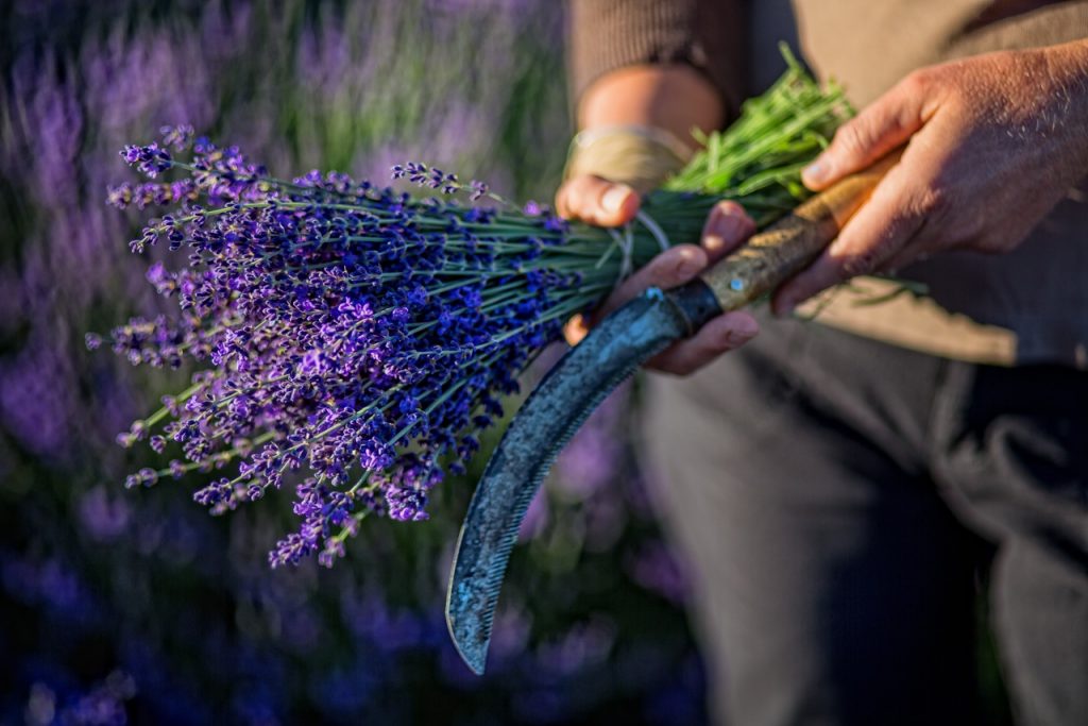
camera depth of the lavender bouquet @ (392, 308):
62.6 cm.
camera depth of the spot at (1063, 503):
75.6 cm.
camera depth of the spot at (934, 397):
80.0 cm.
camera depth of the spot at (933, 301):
78.2 cm.
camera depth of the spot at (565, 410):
66.6 cm.
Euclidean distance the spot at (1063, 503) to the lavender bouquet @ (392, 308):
37.8 cm.
